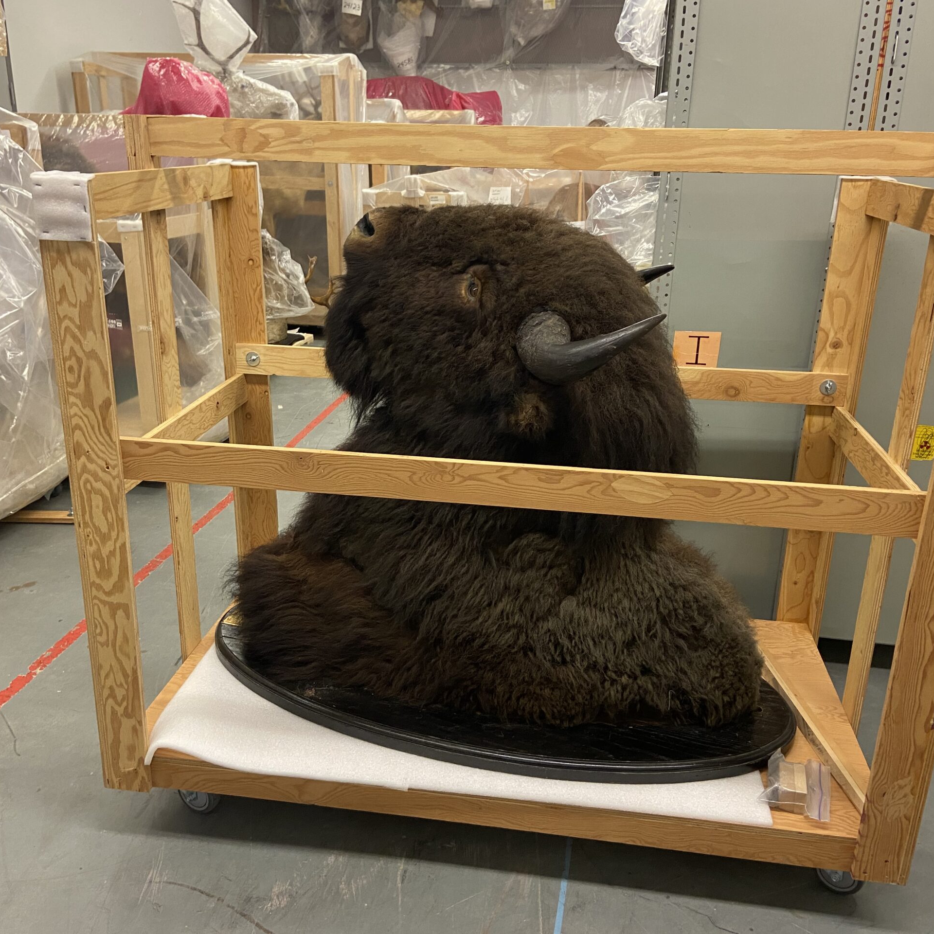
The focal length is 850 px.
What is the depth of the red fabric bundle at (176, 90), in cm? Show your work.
Edges: (124, 111), (229, 114)
Real size ≈ 38.0 cm
Apparent size = sqrt((229 - 124)^2 + (114 - 111)^2) = 105 px
Depth = focal length * real size / apparent size = 850 * 38.0 / 105 = 307.6 cm
